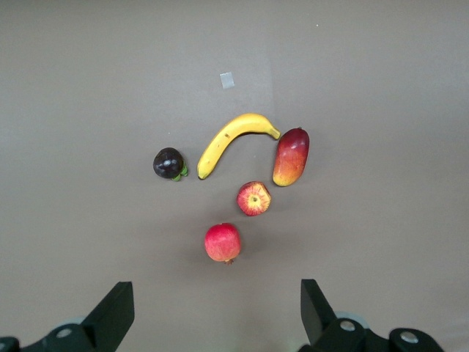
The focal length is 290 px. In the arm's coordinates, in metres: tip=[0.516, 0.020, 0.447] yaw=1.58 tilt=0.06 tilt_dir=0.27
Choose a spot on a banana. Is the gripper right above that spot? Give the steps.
Banana: pixel (250, 122)
Where the gripper would land: (229, 178)
Offset right in the image ≈ 0.045 m
Offset up in the image ≈ 0.116 m
Image right, in the arm's axes = (cos(yaw), sin(yaw)) = (cos(1.58), sin(1.58)) = (-0.009, 1.000)
Image up, in the arm's axes = (-sin(yaw), cos(yaw)) = (-1.000, -0.009)
Move = offset right * image right + offset up * image up = 0.045 * (-0.009, 1.000) + 0.116 * (-1.000, -0.009) = (-0.116, 0.044) m
Goal = tip + move = (0.516, 0.020) + (-0.116, 0.044) = (0.400, 0.064) m
Length of the move = sqrt((-0.116)^2 + 0.044^2) = 0.124 m
Lined up (within 0.02 m)? 0.124 >= 0.02, so no
